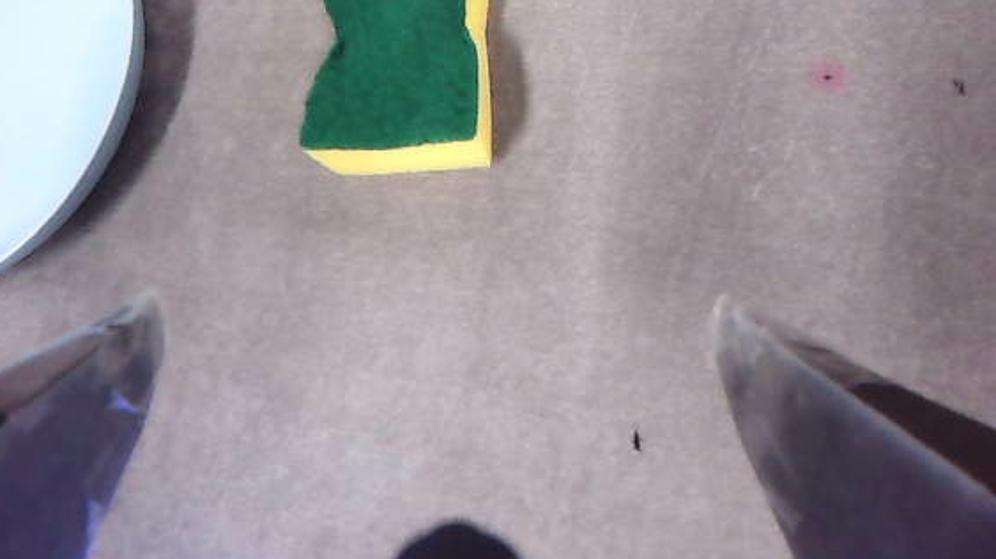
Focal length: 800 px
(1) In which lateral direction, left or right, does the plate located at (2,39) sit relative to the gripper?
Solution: Left.
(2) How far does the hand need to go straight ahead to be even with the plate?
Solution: 0.265 meters.
